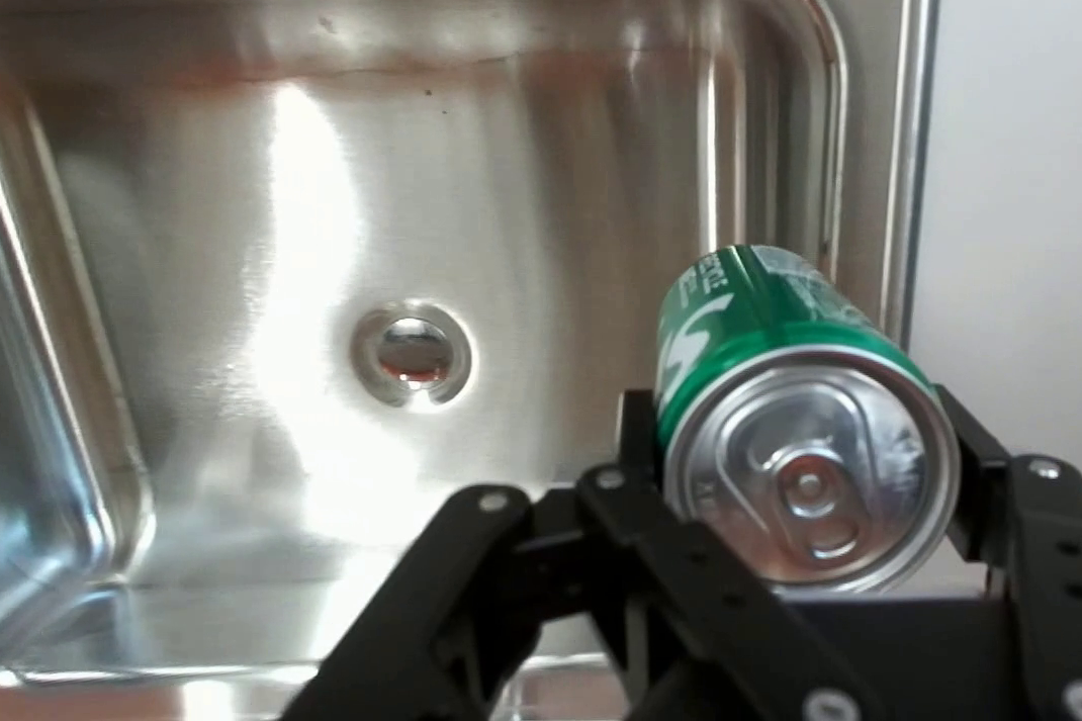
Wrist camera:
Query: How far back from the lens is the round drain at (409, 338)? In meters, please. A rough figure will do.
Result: Depth: 0.40 meters.
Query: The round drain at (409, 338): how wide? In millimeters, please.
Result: Something like 65 millimeters.
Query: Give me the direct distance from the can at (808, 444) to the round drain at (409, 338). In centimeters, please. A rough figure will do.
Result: Estimated: 32 centimeters.
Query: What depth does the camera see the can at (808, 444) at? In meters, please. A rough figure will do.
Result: 0.13 meters, roughly.
